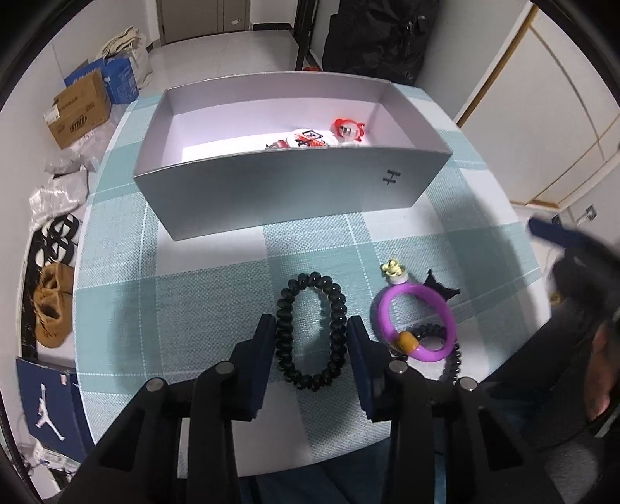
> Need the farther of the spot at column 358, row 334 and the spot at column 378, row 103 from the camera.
spot at column 378, row 103
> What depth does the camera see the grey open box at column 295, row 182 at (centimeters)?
12.0
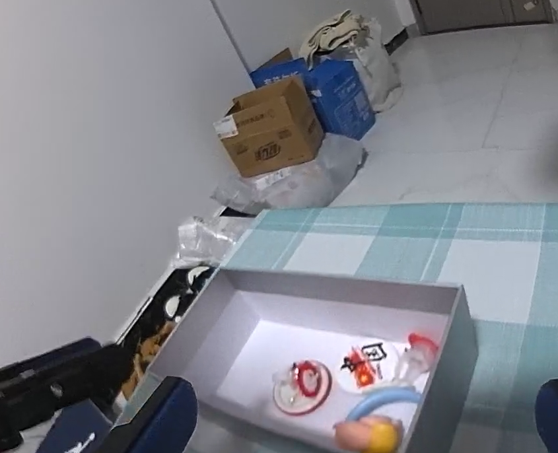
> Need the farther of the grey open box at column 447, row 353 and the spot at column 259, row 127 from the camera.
spot at column 259, row 127
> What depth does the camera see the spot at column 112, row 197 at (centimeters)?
107.3
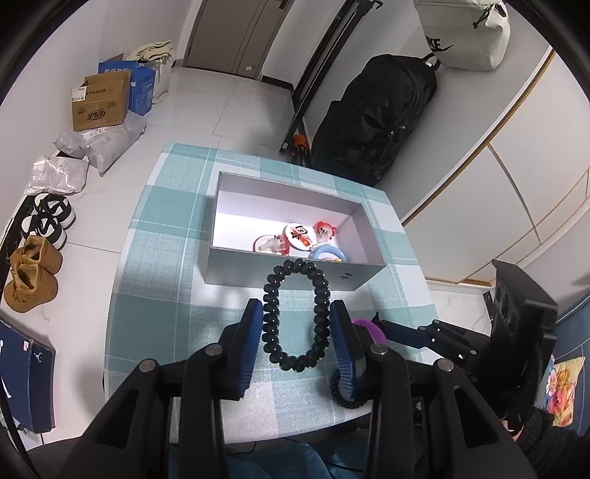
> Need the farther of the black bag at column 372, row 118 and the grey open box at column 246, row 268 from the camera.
black bag
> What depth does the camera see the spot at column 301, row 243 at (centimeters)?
27.8
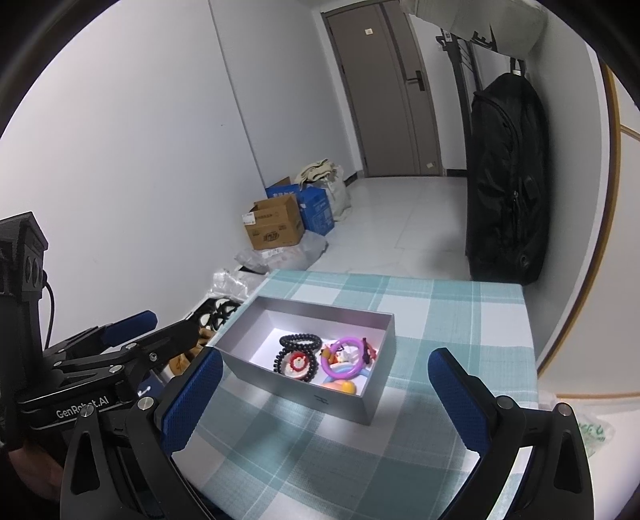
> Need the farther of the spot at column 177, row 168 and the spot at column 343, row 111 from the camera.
spot at column 343, row 111
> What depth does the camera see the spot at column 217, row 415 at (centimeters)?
24.1
